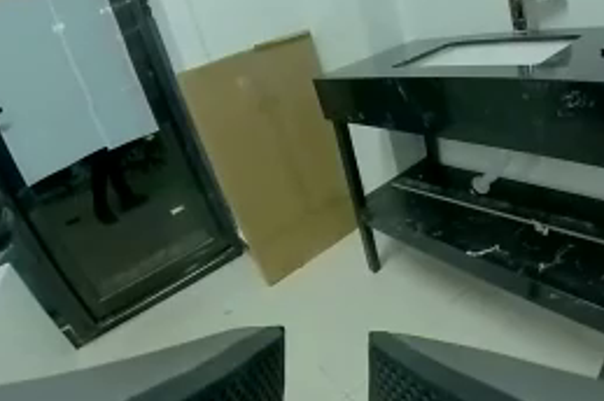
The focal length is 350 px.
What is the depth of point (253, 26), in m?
1.37
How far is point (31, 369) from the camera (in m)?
0.95
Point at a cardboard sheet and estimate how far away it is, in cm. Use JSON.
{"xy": [255, 110], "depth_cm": 141.5}
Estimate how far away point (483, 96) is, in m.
0.64
